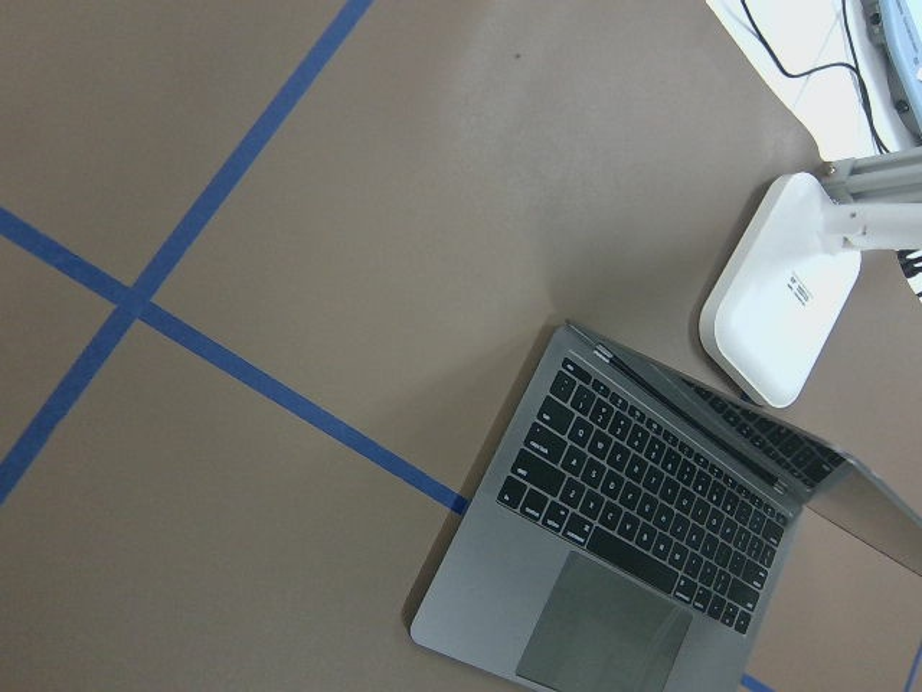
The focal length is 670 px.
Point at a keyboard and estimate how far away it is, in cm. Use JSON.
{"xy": [602, 476], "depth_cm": 44.9}
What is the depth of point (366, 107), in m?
0.360
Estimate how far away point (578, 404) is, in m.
0.437
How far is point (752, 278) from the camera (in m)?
0.500
